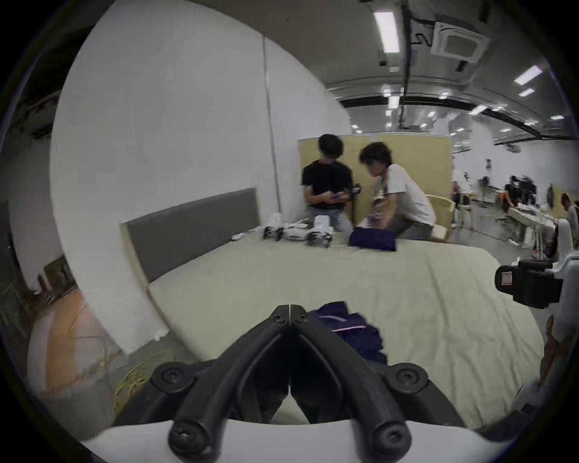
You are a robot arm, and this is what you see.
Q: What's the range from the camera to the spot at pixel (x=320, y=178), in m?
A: Depth: 1.45 meters.
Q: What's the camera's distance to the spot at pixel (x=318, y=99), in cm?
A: Roughly 278 centimeters from the viewpoint.
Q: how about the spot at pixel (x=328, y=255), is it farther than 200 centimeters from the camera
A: No
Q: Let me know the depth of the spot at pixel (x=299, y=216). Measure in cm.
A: The spot at pixel (x=299, y=216) sits about 241 centimeters away.
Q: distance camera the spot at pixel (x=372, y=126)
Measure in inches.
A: Around 212 inches.
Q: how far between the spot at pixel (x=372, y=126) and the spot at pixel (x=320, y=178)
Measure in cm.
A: 619 centimeters
